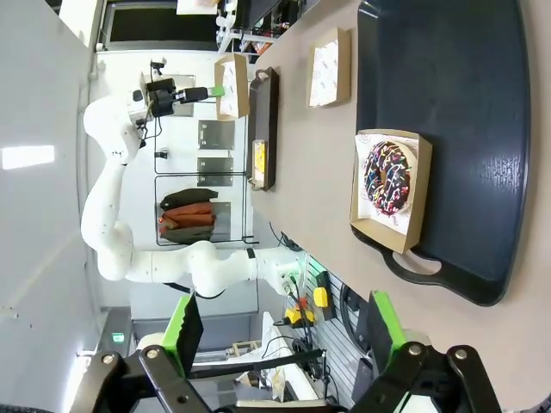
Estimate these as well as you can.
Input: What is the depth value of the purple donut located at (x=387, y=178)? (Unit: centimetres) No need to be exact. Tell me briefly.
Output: The distance between the lens and the purple donut located at (x=387, y=178) is 37 centimeters.
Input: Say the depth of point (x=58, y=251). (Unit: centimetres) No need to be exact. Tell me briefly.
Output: Relative to the camera, point (x=58, y=251) sits at a depth of 271 centimeters.
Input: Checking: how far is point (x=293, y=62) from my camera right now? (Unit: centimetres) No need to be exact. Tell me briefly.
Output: The distance from the camera to point (x=293, y=62) is 77 centimeters.
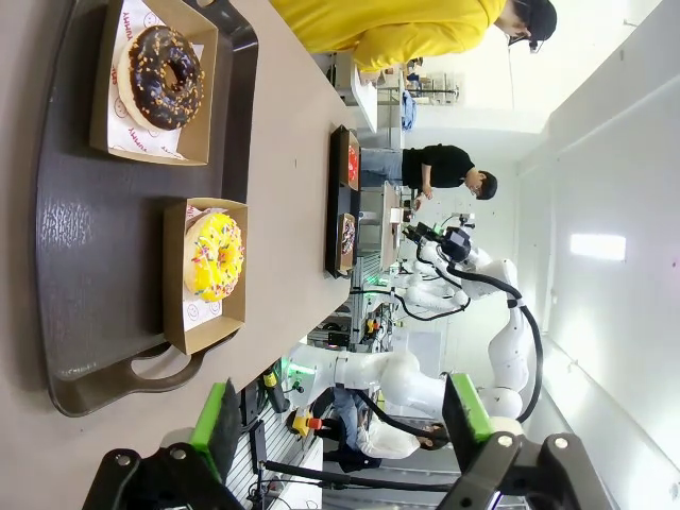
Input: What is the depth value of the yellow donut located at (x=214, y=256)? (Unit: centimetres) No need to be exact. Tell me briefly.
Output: The distance between the lens and the yellow donut located at (x=214, y=256) is 37 centimeters.
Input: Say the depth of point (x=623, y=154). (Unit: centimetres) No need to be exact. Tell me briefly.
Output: Relative to the camera, point (x=623, y=154) sits at a depth of 239 centimeters.
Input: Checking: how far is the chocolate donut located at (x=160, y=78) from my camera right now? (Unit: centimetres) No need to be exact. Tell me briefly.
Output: The distance from the camera to the chocolate donut located at (x=160, y=78) is 25 centimeters.
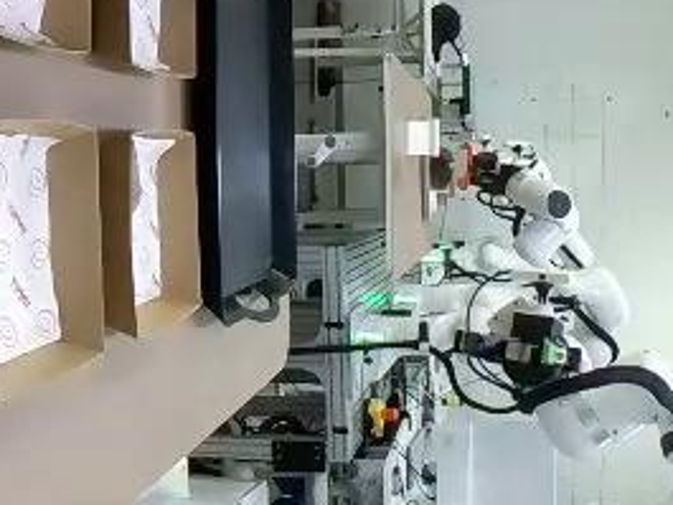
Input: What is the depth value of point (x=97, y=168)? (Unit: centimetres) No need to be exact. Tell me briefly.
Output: The distance between the lens and point (x=97, y=168) is 56 centimeters.
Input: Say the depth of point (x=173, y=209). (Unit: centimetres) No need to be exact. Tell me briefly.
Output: Relative to the camera, point (x=173, y=209) sits at a depth of 76 centimeters.
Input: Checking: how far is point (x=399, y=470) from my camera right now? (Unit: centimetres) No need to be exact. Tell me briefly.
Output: The distance from the camera to point (x=399, y=470) is 283 centimeters.
